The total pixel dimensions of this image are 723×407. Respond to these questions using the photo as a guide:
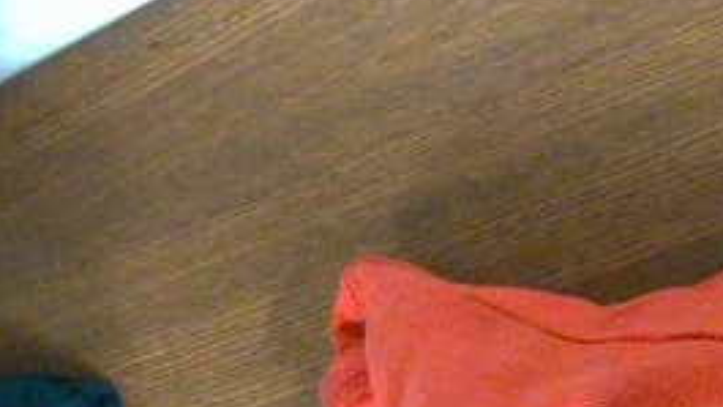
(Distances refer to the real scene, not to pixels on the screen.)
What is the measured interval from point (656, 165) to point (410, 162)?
0.078 metres

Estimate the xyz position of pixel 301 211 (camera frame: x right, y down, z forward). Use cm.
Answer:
(-1.9, 0.3, 30.1)

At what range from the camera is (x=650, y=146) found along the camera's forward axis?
0.846ft

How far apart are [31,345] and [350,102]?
150 mm

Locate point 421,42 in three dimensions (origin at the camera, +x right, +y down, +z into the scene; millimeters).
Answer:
(20, -51, 292)

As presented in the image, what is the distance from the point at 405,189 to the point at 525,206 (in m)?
0.040

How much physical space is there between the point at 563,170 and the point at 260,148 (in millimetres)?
104

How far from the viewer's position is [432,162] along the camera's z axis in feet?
0.935

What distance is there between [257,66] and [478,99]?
0.080 meters

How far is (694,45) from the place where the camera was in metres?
0.257

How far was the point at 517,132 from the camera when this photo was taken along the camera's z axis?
275mm

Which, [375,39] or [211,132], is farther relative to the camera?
[211,132]

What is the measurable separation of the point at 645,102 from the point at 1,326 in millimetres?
245

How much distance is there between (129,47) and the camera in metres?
0.337

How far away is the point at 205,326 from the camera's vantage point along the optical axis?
0.311 meters

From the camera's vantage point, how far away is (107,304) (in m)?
0.328

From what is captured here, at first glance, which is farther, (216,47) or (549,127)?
(216,47)

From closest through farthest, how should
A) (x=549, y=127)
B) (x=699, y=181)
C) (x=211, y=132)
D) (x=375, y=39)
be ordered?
(x=699, y=181) → (x=549, y=127) → (x=375, y=39) → (x=211, y=132)

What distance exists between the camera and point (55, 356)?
334 mm

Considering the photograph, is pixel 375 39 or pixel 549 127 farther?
pixel 375 39

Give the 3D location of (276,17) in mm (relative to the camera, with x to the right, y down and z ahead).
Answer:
(-27, -62, 314)

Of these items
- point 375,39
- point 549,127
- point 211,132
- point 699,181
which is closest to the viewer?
point 699,181

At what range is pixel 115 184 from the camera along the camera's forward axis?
0.332 metres
